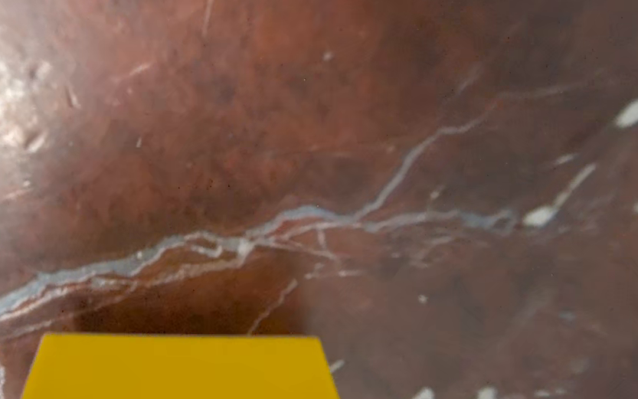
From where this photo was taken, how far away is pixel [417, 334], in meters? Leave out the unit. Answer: 0.115
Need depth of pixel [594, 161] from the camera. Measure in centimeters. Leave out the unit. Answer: 10.8
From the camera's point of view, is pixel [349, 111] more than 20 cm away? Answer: no
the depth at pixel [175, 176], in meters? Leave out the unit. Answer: 0.088
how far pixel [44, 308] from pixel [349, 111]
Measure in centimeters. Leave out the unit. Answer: 6.5
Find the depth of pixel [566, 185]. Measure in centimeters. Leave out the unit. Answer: 10.9
